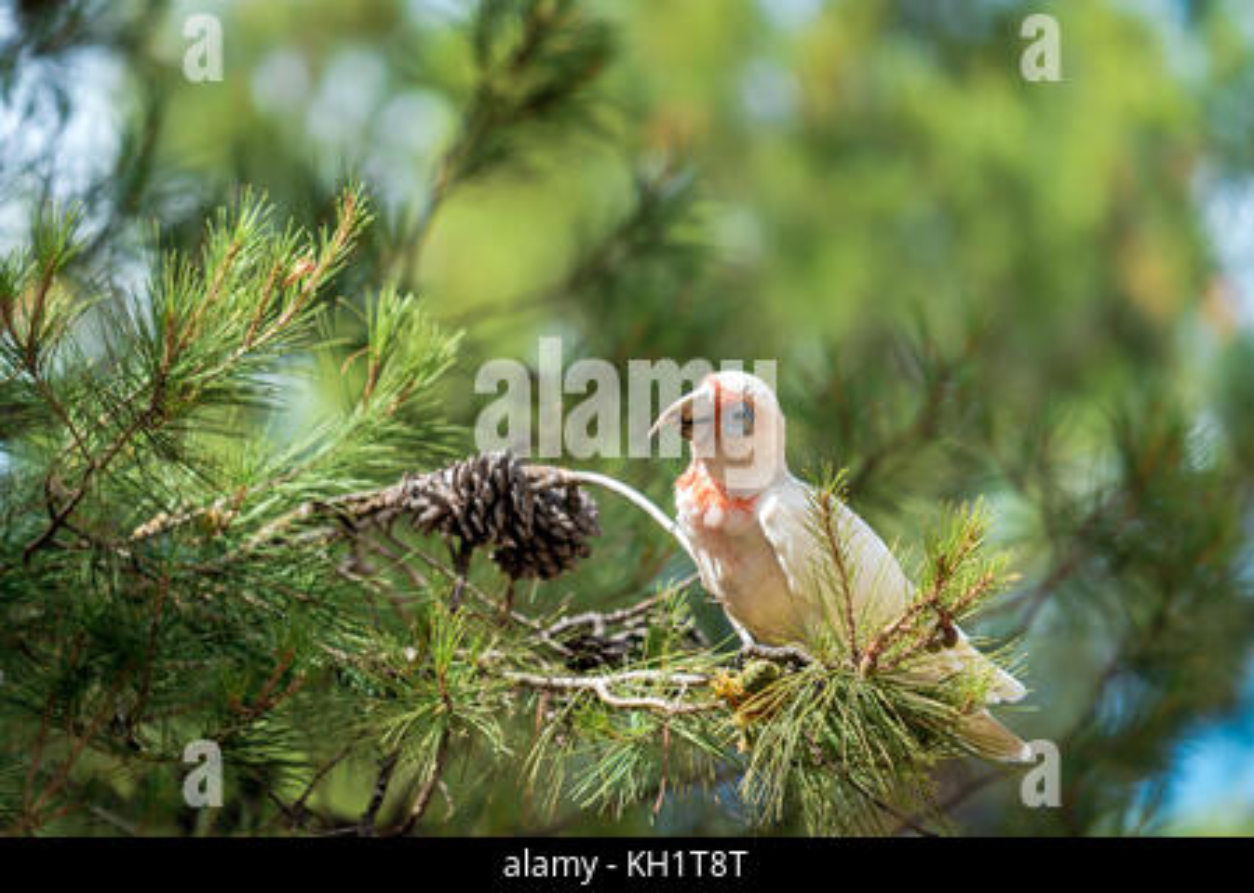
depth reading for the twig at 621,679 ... 4.1 feet
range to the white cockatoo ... 4.4 feet
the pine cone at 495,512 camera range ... 4.2 feet
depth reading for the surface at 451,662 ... 4.0 feet
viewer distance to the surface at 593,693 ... 4.1 feet
